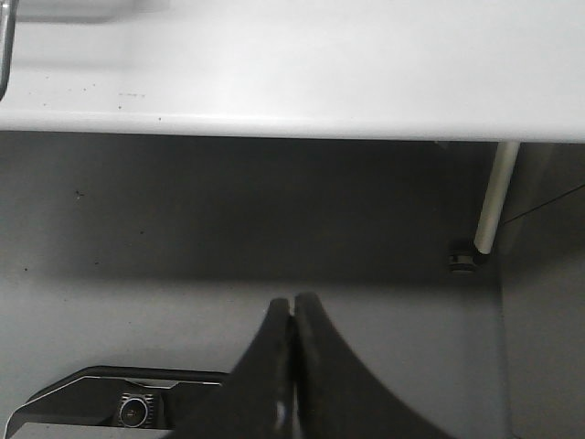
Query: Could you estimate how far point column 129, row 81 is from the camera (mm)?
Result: 361
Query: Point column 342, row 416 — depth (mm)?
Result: 64
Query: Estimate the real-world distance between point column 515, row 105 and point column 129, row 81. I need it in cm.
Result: 30
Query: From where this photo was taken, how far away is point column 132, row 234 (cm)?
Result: 106
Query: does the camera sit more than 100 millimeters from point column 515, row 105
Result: yes
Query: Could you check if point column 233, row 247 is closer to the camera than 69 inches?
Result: yes
